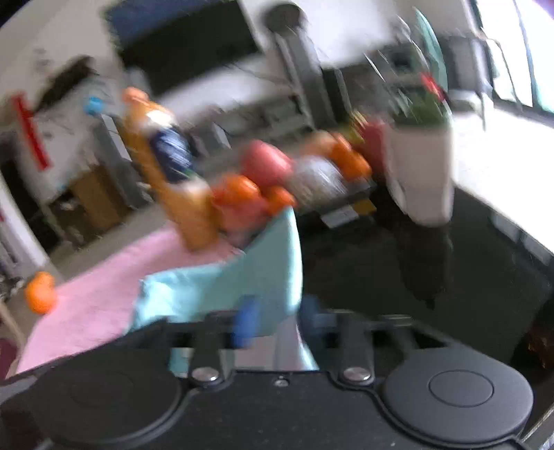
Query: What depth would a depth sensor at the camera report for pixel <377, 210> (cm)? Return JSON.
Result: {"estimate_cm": 35.8}
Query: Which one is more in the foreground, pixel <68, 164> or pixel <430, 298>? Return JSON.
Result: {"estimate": "pixel <430, 298>"}
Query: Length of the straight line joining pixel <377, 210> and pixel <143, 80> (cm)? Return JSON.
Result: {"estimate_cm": 240.4}
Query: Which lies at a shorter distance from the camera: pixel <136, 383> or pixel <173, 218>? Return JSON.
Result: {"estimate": "pixel <136, 383>"}
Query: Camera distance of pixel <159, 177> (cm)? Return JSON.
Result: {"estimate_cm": 36.0}
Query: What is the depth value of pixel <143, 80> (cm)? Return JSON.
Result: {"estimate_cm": 174.8}
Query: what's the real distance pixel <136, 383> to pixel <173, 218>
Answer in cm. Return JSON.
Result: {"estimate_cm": 39.3}
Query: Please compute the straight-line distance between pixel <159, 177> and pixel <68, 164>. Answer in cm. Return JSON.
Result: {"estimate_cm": 265.0}
